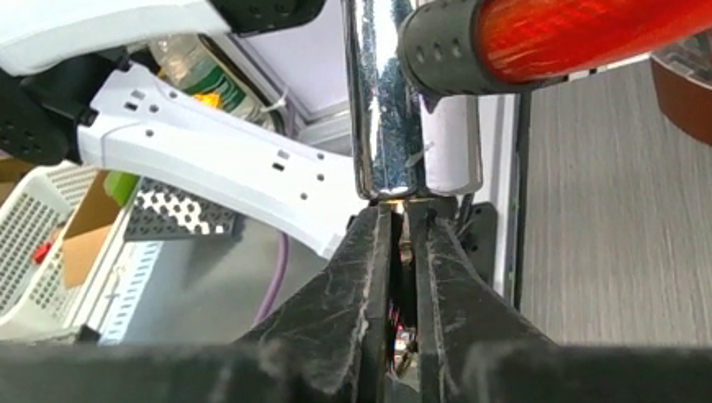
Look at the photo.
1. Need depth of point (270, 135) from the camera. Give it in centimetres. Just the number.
49.5
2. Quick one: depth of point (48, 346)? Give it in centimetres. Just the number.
3.7
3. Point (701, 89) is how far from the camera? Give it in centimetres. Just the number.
50.6
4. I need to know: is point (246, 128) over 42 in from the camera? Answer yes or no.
No.
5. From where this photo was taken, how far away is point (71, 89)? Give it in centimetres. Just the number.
46.2
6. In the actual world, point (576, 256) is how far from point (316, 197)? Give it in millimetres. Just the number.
221
